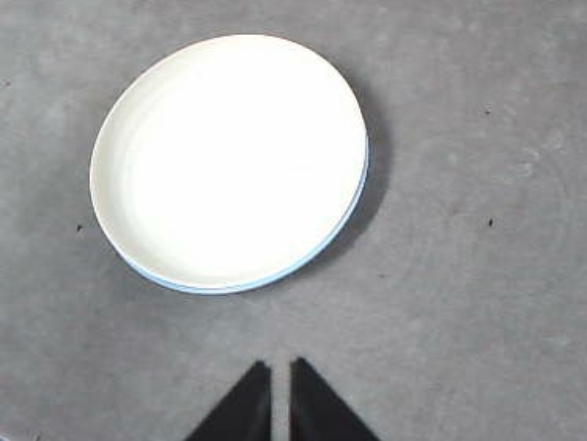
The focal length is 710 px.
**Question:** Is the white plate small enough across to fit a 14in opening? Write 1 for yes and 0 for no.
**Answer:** 1

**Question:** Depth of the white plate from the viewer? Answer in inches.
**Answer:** 20.7in

